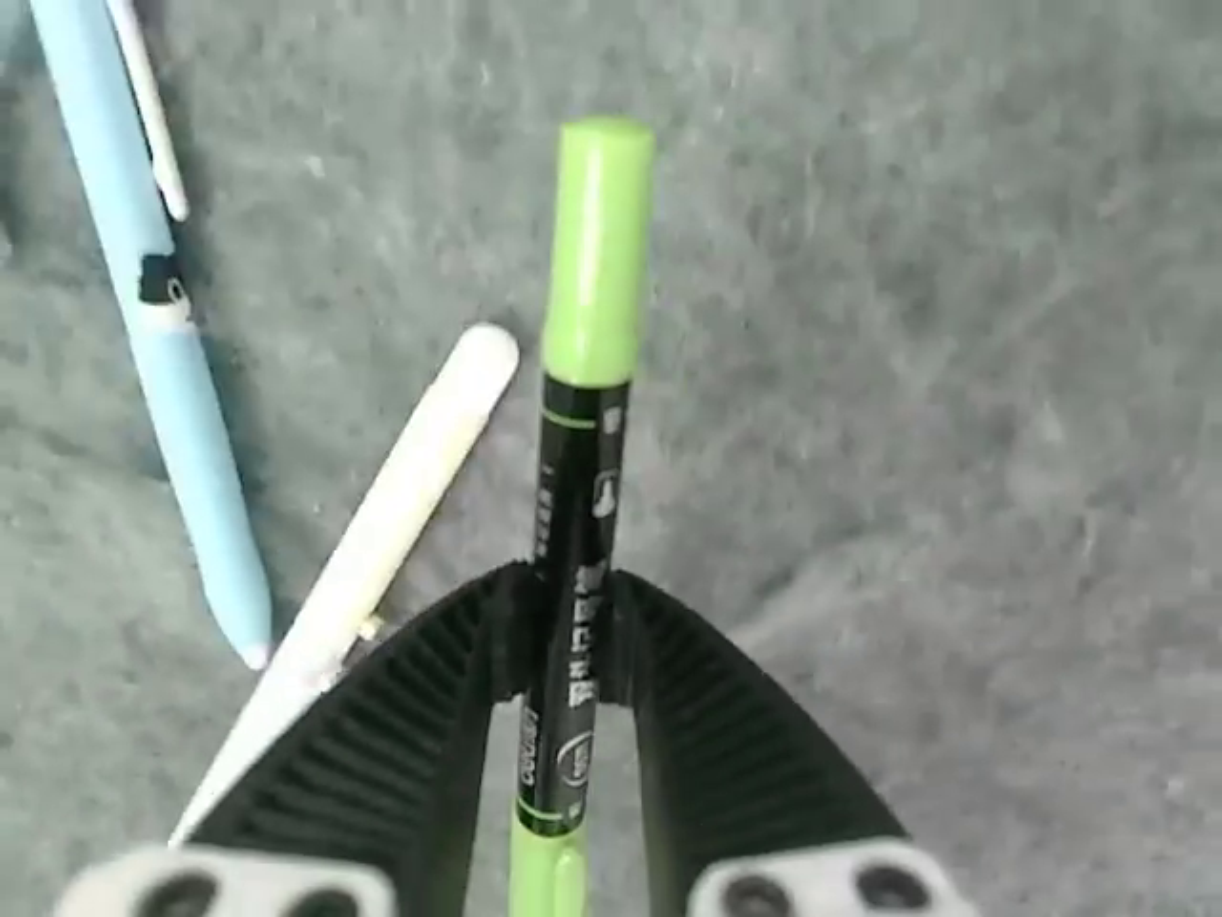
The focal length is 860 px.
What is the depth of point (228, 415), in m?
0.162
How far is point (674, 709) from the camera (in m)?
0.102
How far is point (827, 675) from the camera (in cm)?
18.1
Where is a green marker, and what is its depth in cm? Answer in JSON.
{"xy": [596, 249], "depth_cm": 9.9}
